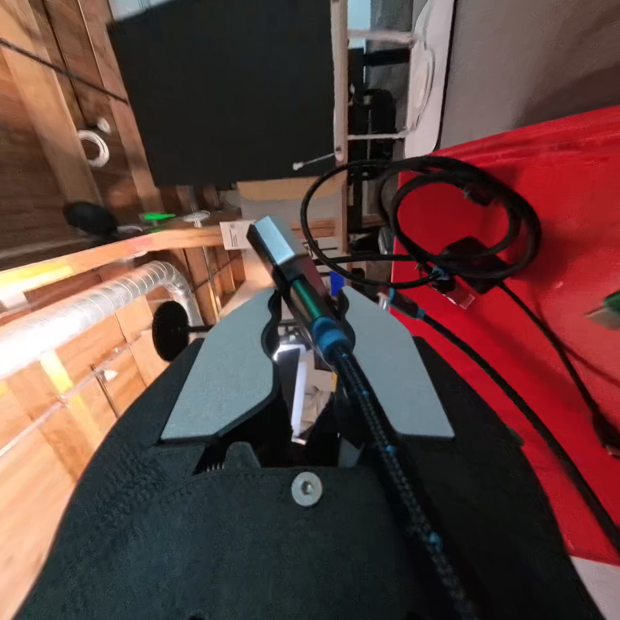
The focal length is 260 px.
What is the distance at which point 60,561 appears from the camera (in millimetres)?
44

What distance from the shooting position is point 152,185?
3761 millimetres

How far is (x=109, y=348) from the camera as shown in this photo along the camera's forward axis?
3106mm

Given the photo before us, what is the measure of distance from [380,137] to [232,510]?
60.8cm

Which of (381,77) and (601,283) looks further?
(381,77)

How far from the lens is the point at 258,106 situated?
1.559 feet

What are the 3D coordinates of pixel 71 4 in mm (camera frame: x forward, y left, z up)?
(2893, 2656, 3399)

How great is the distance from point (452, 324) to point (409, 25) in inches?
126.23

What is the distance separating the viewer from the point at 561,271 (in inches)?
8.65

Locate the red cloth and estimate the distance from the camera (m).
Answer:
(550,354), 0.235 m

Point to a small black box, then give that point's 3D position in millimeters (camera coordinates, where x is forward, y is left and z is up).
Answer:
(475, 263), at (223, -141, 40)

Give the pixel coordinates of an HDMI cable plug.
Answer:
(285, 250)

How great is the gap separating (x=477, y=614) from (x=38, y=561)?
3.822m

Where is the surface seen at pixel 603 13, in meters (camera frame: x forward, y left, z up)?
(0.181, -0.204, 0.206)

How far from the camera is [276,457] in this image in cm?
12.2

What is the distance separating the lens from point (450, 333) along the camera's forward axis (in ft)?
0.763

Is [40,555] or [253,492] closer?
[253,492]

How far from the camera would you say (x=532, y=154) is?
0.190 meters

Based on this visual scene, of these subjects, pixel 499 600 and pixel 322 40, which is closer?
pixel 499 600

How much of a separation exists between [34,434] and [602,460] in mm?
3431
